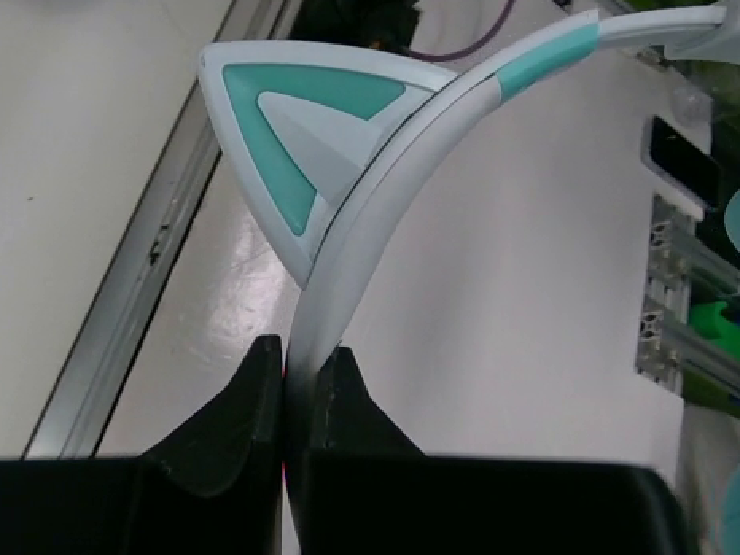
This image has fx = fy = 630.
what depth is pixel 51,153 at
Report lengths in mm.
433 millimeters
what depth is the pale headband @ 379,166 at
Report lengths in mm.
123 millimeters
what depth is pixel 498,190 at
Report lengths in mm.
658 millimeters
